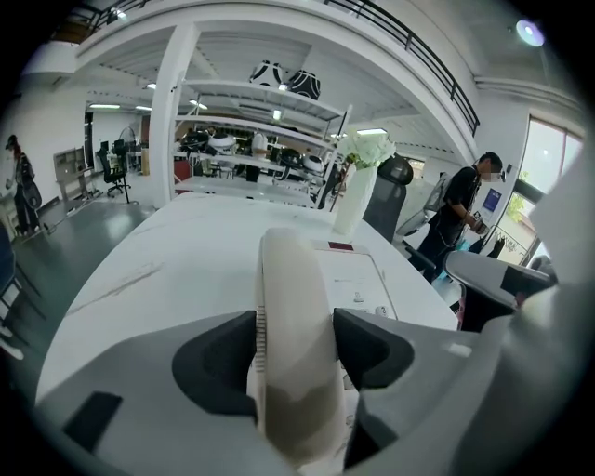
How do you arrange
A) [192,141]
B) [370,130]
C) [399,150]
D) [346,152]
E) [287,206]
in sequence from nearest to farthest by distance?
1. [346,152]
2. [287,206]
3. [192,141]
4. [370,130]
5. [399,150]

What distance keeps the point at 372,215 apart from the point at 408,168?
0.385 meters

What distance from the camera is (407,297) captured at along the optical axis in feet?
0.777

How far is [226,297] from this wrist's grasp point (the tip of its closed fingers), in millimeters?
118

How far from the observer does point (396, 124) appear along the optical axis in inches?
92.01

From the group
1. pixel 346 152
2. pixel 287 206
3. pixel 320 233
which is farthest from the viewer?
pixel 287 206

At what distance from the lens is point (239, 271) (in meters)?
0.207

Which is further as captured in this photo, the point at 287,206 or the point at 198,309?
the point at 287,206

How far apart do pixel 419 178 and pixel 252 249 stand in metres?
4.258

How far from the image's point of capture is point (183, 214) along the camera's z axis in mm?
289

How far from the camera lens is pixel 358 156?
0.280 meters

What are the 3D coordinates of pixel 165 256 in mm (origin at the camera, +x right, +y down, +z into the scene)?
(-216, 28, 185)

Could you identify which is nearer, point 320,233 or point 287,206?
point 320,233

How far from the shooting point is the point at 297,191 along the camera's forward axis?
232.8cm

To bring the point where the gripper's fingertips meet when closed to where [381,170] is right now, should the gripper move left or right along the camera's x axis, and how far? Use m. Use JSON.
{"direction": "right", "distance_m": 0.454}

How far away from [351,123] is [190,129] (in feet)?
19.579

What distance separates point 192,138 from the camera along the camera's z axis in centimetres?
117.3

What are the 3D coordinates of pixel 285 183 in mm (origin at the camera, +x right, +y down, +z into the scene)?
(-168, -953, 2291)

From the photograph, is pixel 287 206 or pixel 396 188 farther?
pixel 396 188

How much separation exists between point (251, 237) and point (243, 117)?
6.780 meters

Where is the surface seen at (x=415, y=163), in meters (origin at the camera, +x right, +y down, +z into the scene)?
(3.506, -2.252, 3.094)

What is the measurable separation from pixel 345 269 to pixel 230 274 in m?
0.165

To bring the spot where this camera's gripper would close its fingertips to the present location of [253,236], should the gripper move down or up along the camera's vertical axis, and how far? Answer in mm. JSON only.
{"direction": "up", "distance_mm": 60}

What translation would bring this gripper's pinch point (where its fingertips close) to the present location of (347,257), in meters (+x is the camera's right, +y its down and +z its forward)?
(0.062, -0.028, 0.075)

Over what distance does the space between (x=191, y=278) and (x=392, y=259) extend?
462 millimetres

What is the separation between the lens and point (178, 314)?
0.127 meters

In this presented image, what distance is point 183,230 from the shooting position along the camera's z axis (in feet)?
0.805
